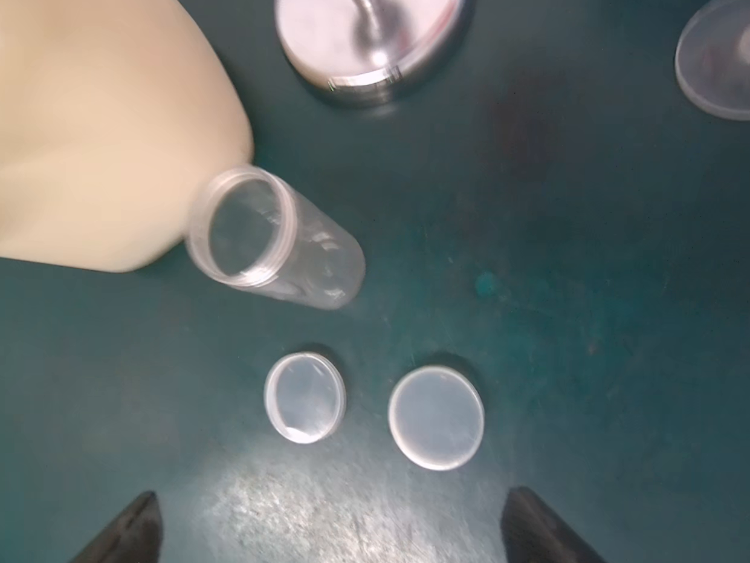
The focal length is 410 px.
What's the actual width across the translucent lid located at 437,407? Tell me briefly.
The true width of the translucent lid located at 437,407 is 2.2 in.
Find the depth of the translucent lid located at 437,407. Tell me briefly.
The z-distance from the camera to the translucent lid located at 437,407 is 9.8 in.
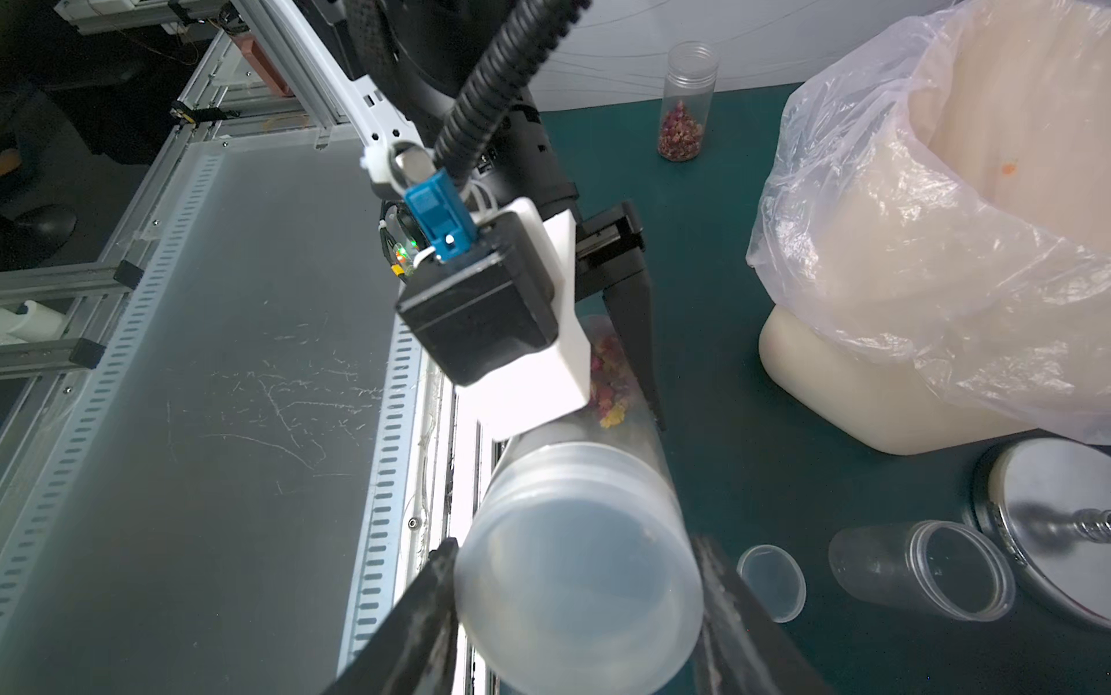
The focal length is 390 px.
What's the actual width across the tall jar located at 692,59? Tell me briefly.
The true width of the tall jar located at 692,59 is 2.4 in.
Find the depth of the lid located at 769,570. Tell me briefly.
The z-distance from the camera to the lid located at 769,570 is 13.9 in.
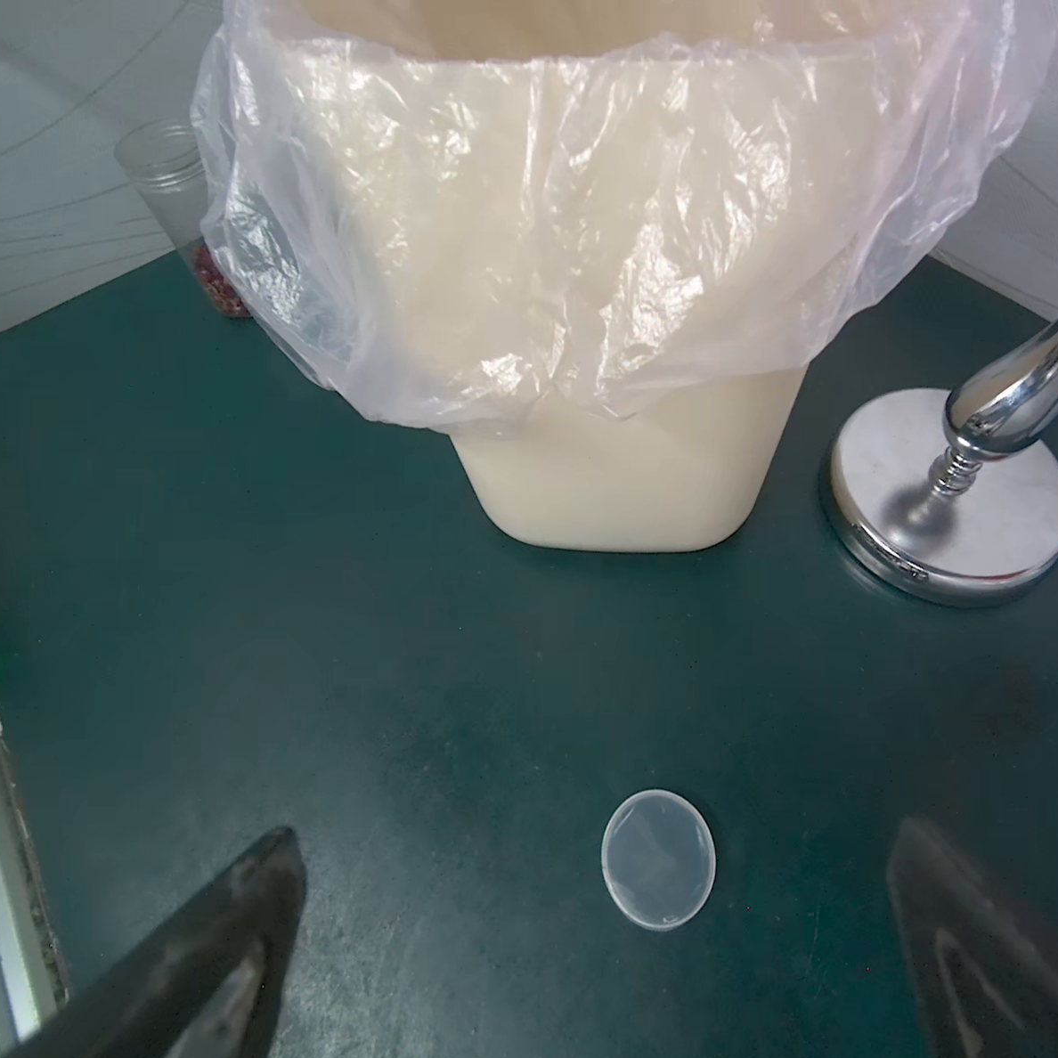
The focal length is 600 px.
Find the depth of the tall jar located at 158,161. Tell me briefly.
The z-distance from the camera to the tall jar located at 158,161 is 16.9 in.
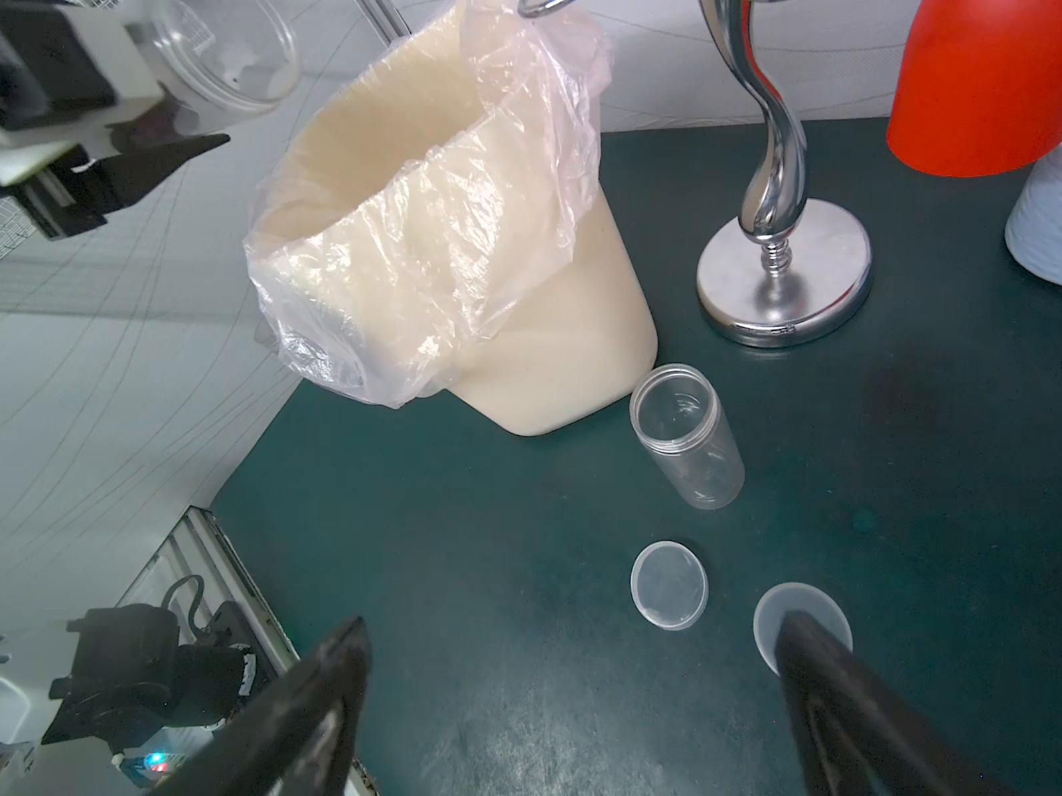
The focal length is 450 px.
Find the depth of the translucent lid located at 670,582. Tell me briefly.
The z-distance from the camera to the translucent lid located at 670,582 is 13.0 in.
